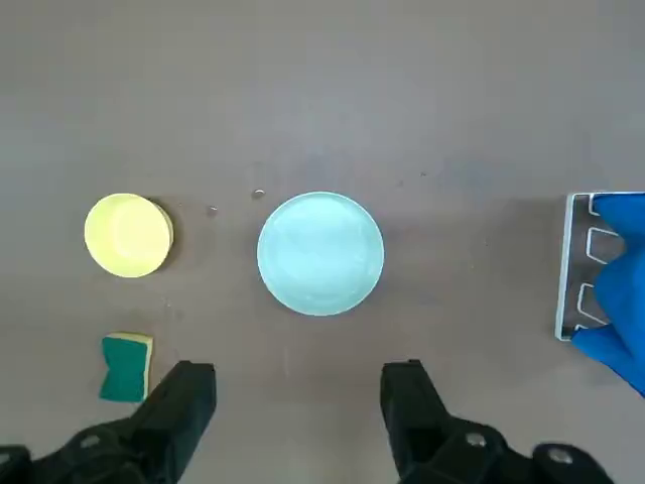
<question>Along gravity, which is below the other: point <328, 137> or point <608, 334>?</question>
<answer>Of point <328, 137> and point <608, 334>, point <328, 137> is lower.</answer>
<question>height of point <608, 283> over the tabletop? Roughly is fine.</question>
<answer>Point <608, 283> is 10cm above the tabletop.</answer>
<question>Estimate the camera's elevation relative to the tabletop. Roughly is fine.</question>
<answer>The lens's height over the tabletop is 57cm.</answer>
